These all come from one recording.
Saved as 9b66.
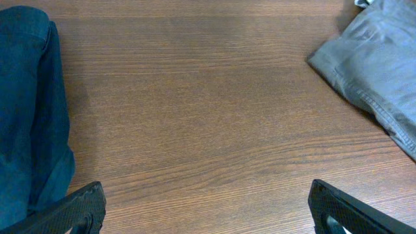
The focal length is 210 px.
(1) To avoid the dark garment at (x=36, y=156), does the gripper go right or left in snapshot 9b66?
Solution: right
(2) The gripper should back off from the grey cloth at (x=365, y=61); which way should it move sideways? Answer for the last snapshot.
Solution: left
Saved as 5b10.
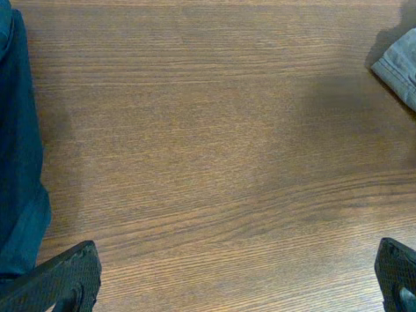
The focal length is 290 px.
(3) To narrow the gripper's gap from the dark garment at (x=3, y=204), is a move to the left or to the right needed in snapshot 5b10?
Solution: left
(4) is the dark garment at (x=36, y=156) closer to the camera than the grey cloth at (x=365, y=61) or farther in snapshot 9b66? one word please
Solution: closer
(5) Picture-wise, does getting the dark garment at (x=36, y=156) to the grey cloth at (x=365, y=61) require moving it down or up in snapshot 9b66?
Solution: up
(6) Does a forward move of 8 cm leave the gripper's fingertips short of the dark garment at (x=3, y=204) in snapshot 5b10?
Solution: yes
